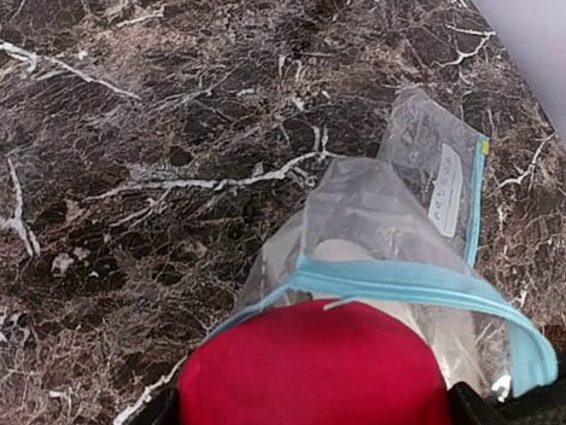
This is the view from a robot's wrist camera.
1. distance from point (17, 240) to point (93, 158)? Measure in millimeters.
77 millimeters
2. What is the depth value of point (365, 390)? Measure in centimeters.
7.9 centimeters
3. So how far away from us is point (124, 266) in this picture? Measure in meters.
0.254 meters
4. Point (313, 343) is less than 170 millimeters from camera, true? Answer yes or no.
yes
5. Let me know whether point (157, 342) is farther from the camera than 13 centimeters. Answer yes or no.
yes
